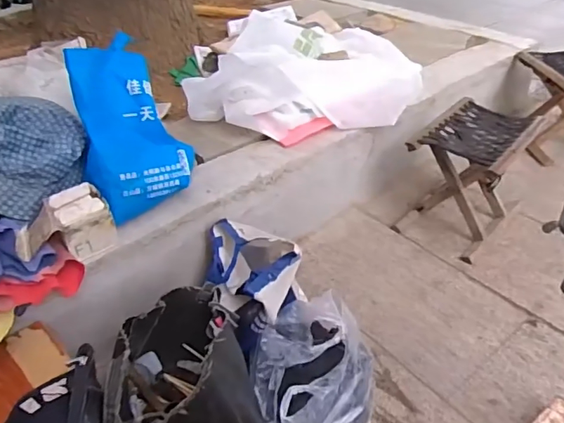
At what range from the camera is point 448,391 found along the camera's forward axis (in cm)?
103.8

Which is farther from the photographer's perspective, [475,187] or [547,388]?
[475,187]

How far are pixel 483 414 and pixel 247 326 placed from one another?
499mm

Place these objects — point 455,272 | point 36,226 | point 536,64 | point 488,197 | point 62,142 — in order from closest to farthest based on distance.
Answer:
point 36,226
point 62,142
point 455,272
point 488,197
point 536,64

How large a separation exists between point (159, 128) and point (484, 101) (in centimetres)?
121.8

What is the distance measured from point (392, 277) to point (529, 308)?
12.39 inches

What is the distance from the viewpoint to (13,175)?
3.507 ft

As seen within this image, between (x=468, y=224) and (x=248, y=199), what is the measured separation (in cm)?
60.0

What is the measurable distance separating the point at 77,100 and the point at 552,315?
44.89 inches

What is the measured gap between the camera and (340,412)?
0.928 m

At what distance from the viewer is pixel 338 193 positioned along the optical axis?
56.72 inches

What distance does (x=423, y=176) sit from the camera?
5.366ft

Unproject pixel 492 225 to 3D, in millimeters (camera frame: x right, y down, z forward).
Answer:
(582, 39, 1397)

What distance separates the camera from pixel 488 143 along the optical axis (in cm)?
126.6

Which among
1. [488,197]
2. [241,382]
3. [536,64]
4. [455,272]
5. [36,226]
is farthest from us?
[536,64]

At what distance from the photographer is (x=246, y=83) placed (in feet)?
4.362

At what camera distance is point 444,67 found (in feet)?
5.205

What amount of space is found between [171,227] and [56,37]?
1.160 meters

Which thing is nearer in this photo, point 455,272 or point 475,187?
point 455,272

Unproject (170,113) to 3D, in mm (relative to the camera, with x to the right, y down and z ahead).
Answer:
(-405, -356, 1769)

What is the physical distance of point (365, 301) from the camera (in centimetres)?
122.7

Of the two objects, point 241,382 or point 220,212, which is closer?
point 241,382

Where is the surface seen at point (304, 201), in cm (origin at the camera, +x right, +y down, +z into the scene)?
(6.2, -2.9, 137.6)
